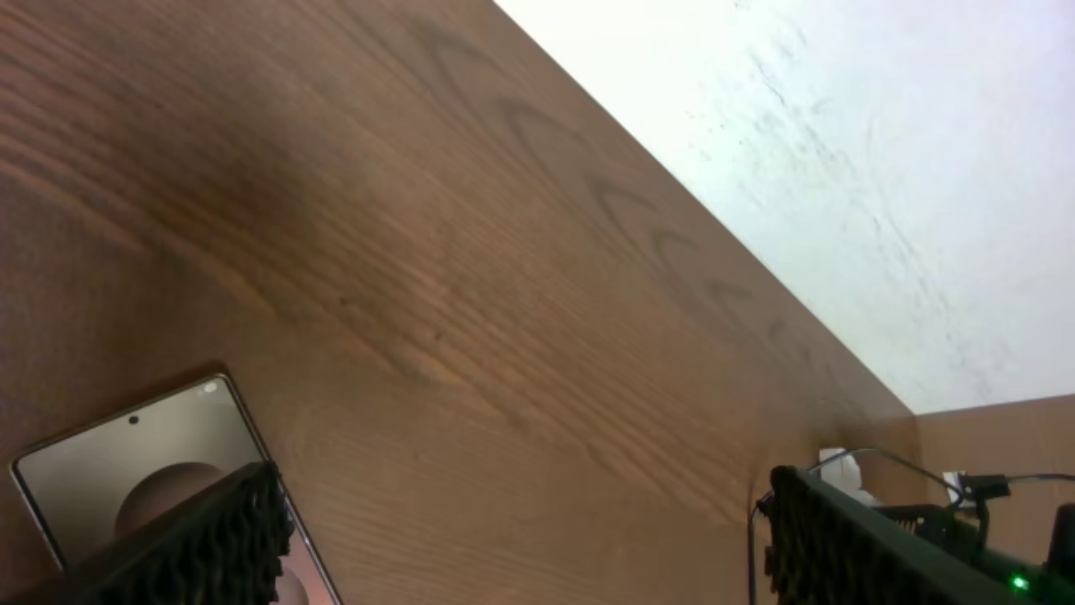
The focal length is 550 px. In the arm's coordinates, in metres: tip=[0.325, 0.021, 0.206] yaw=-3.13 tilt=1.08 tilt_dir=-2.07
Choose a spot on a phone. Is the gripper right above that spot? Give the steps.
Phone: pixel (98, 479)
Going straight down, the gripper lands at: (209, 521)
Error right in the image ≈ -0.045 m
Error up in the image ≈ 0.014 m
Image right, in the arm's axes = (cos(yaw), sin(yaw)) = (cos(-3.13), sin(-3.13)) = (-1.000, -0.012)
Image up, in the arm's axes = (-sin(yaw), cos(yaw)) = (0.012, -1.000)
Move = error right × image right + error up × image up = -0.045 × (-1.000, -0.012) + 0.014 × (0.012, -1.000) = (0.045, -0.013) m
New position = tip + move = (0.325, 0.021) + (0.045, -0.013) = (0.370, 0.008) m
Length of the move = √(0.045² + (-0.013)²) = 0.047 m
Lined up (within 0.02 m)? 0.047 ≥ 0.02, so no
